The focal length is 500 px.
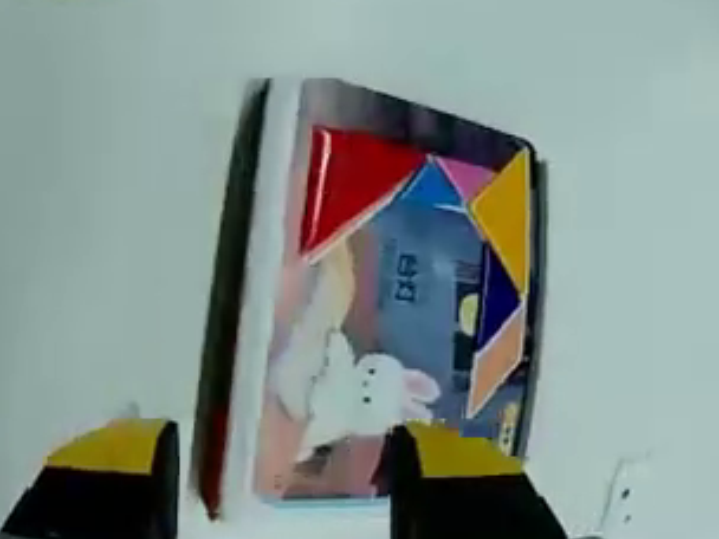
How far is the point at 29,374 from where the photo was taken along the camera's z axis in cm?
18.7

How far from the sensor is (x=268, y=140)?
0.21 metres

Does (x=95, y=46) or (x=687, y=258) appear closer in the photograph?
(x=95, y=46)

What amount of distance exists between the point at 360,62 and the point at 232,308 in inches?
5.80

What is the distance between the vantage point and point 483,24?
296mm

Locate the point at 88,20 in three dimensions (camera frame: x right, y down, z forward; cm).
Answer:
(-13.0, -12.0, 19.4)

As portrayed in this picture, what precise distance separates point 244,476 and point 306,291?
0.288ft

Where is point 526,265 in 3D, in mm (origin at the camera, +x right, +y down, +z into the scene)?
(96, 0, 275)

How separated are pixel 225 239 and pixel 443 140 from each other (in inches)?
4.86

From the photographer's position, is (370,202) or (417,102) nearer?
(370,202)

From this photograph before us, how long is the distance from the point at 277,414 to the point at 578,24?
0.36 meters

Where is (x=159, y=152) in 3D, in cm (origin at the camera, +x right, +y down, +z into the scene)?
(-9.2, -5.3, 21.2)

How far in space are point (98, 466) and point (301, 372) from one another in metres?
0.13

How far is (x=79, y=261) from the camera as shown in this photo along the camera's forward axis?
0.20m

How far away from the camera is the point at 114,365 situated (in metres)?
0.20

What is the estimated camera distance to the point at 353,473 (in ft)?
0.75

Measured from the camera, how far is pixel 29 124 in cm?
18.5

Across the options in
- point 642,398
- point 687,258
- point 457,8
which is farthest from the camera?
point 687,258

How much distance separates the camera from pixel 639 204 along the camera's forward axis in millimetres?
364

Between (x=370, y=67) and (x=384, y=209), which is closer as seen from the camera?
(x=384, y=209)

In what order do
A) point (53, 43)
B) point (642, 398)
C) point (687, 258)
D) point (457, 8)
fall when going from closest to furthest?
point (53, 43) → point (457, 8) → point (642, 398) → point (687, 258)

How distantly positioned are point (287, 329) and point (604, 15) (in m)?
0.38

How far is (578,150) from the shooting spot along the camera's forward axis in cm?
33.0
